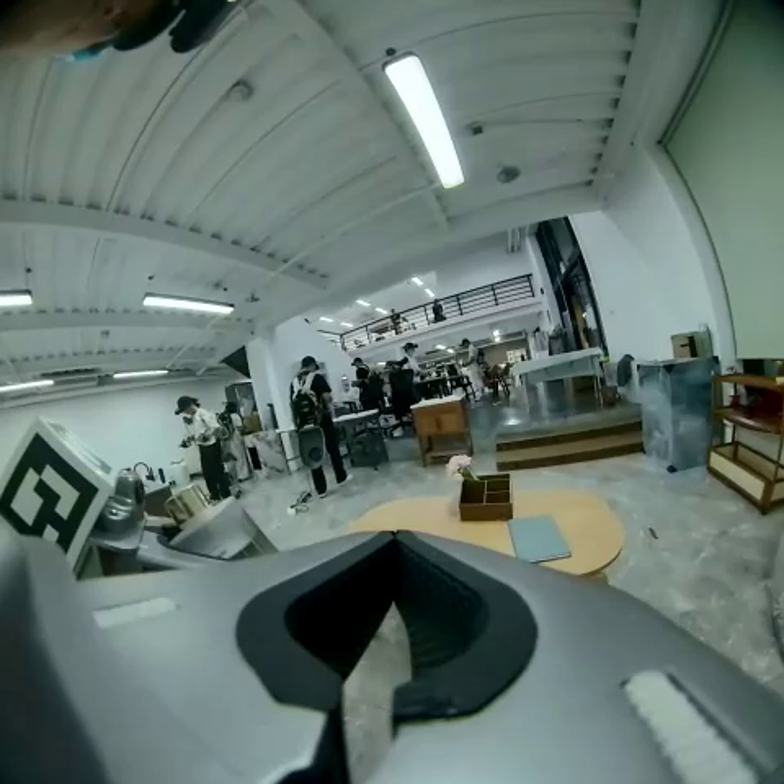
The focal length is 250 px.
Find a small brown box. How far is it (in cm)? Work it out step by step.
Location: (487, 497)
Endpoints: (459, 496), (512, 496)
Size in the image = 512 - 459 = 53 px
True size ~ 20.0 cm
Distance = focal length * true size / size in the image = 250 * 20.0 / 53 = 94.3 cm
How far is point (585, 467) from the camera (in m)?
1.748
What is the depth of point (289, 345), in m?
4.294
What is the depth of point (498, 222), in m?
2.152
